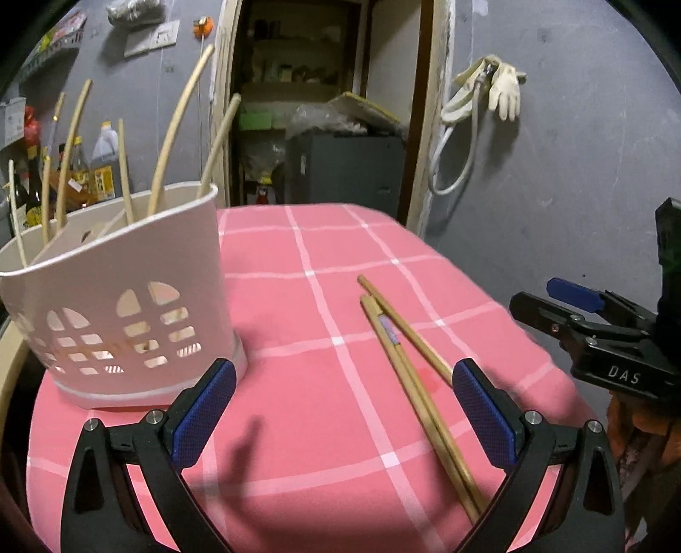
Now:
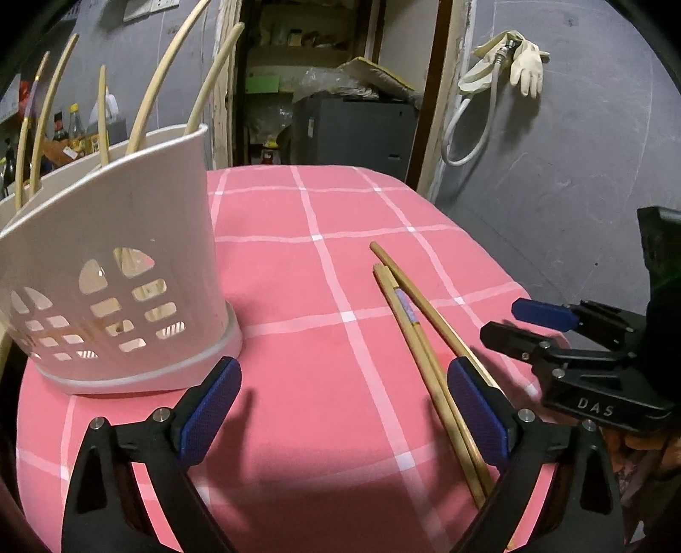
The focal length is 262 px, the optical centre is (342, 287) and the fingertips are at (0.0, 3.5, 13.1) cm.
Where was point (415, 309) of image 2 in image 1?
[397, 332]
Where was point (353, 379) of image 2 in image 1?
[343, 393]
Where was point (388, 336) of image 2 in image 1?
[373, 356]
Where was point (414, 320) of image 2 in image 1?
[396, 341]
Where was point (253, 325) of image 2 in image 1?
[255, 350]
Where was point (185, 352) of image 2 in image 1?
[199, 369]
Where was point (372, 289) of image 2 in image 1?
[359, 317]
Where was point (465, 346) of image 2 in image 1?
[444, 363]
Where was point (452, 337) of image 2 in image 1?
[432, 355]
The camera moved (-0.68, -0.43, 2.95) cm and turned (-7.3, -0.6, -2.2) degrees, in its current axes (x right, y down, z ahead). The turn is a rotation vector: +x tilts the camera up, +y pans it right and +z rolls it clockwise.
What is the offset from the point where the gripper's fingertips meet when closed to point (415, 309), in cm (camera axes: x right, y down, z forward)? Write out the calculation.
Same point in image 1: (397, 332)
Lens distortion: too large to triangulate
Depth by eye ≈ 19.8 cm
Right of the camera ≈ 5.7 cm
Down from the camera ≈ 1.8 cm
From the fingertips = (right, down, depth) - fingertips = (5.7, 1.8, 19.8) - (0.0, 3.5, 13.1) = (5.7, -1.7, 6.7) cm
If I closed now, would that point be between the fingertips? no
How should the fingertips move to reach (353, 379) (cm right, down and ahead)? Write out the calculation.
Same point in image 1: (343, 393)
Lens distortion: too large to triangulate
Depth by eye ≈ 14.9 cm
Right of the camera ≈ 0.7 cm
Down from the camera ≈ 5.5 cm
From the fingertips = (right, down, depth) - fingertips = (0.7, 5.5, 14.9) - (0.0, 3.5, 13.1) = (0.7, 2.0, 1.8) cm
If I closed now, would that point be between the fingertips? no
